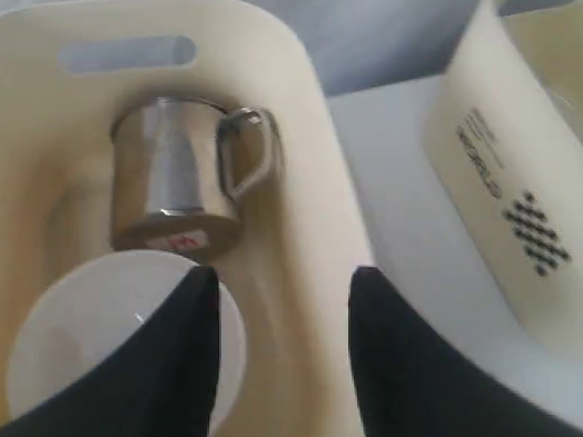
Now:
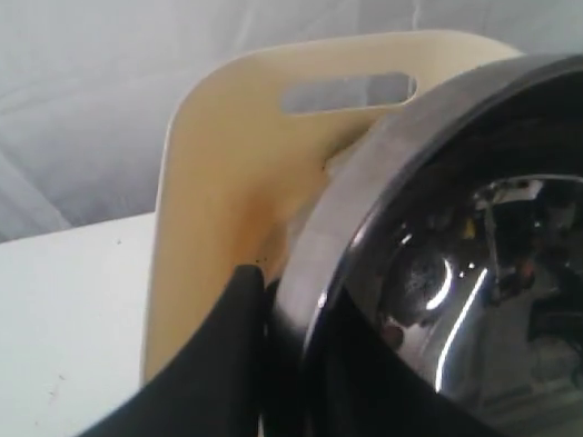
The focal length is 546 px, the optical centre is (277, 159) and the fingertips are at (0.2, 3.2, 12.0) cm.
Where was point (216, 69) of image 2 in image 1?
out of view
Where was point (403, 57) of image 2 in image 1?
[184, 19]
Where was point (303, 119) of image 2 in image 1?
[88, 78]
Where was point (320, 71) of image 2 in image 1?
[101, 30]
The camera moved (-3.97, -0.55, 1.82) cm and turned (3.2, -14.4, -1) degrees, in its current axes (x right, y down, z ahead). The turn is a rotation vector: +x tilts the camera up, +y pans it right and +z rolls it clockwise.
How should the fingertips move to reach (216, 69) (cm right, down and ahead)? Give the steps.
In image 1: out of view, so can't triangulate
Depth by eye ≈ 26.5 cm
Right of the camera = (x - centre x) · depth / focal length = (216 - 277) · 26.5 / 546 = -3.0 cm
Down from the camera = (y - centre y) · depth / focal length = (69 - 159) · 26.5 / 546 = -4.4 cm
Offset = (right, down, depth) - fingertips = (-3.0, -4.4, 26.5) - (0.2, 3.2, 12.0) = (-3.2, -7.6, 14.5) cm
Between the fingers? no
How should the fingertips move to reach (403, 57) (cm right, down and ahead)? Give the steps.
In image 1: (184, 19)
Lens distortion: small
Corrected for the turn = (184, 19) rotated by (-3.2, 14.4, 1) degrees = (325, 52)
Parallax in x = 325 - 403 = -78 px
Pixels from centre = 325 - 277 = 48 px
Depth = (focal length · move right - pixels from centre · move ahead) / parallax = (546 · (-3.97) - 48 · 1.82) / (-78) = (-2167.62 - 87.36) / (-78) = -2254.98 / (-78) = 28.9 cm
Right of the camera = (x - centre x) · depth / focal length = (403 - 277) · 28.9 / 546 = 6.7 cm
Down from the camera = (y - centre y) · depth / focal length = (57 - 159) · 28.9 / 546 = -5.4 cm
Offset = (right, down, depth) - fingertips = (6.7, -5.4, 28.9) - (0.2, 3.2, 12.0) = (6.5, -8.6, 16.9) cm
Between the fingers? no
